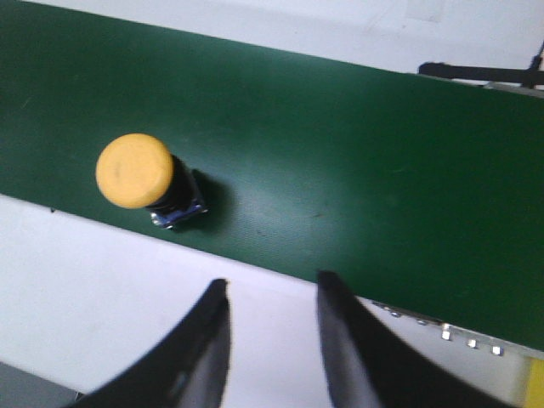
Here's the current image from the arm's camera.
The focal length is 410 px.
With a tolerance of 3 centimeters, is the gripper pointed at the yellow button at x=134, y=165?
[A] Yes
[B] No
B
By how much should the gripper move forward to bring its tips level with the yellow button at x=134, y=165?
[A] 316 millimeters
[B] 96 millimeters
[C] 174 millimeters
B
